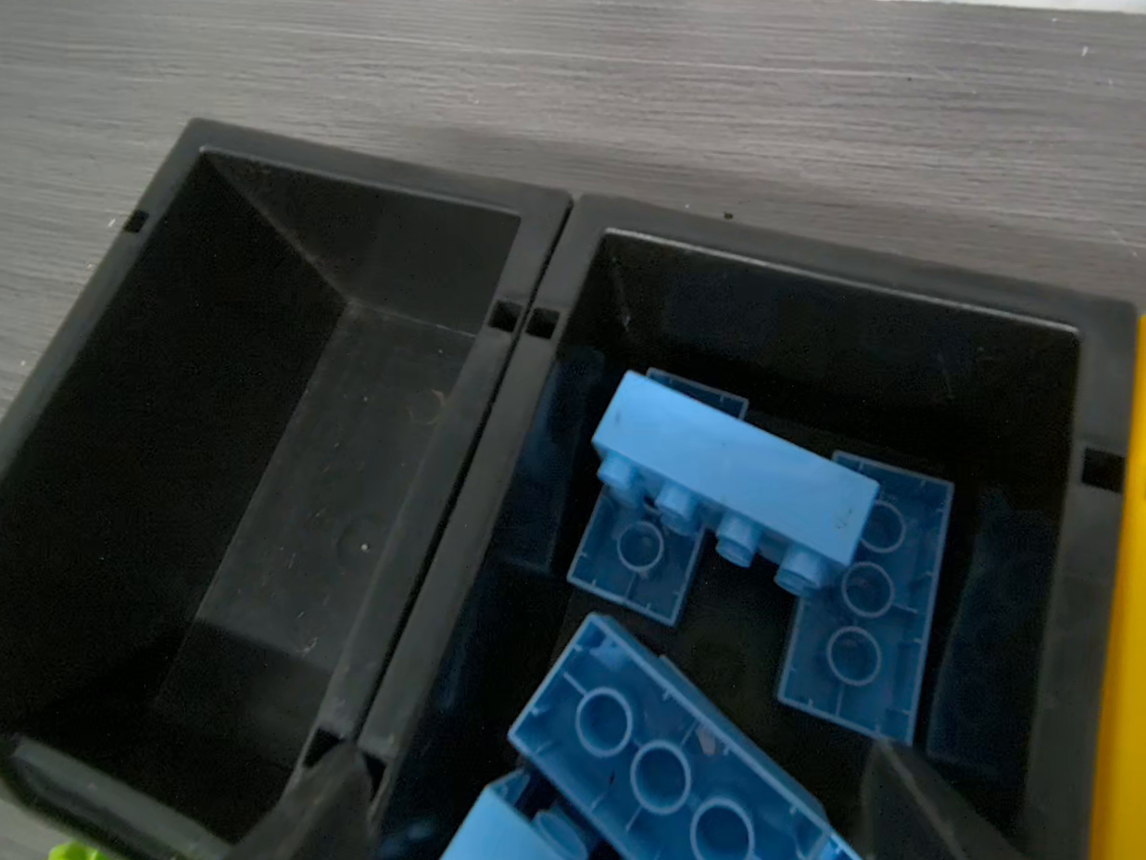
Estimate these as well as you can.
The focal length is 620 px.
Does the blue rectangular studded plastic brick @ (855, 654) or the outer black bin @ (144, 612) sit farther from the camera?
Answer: outer black bin
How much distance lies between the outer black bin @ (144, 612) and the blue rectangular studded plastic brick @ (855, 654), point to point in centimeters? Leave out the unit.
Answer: 20.8
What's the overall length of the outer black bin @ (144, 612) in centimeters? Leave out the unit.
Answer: 19.0
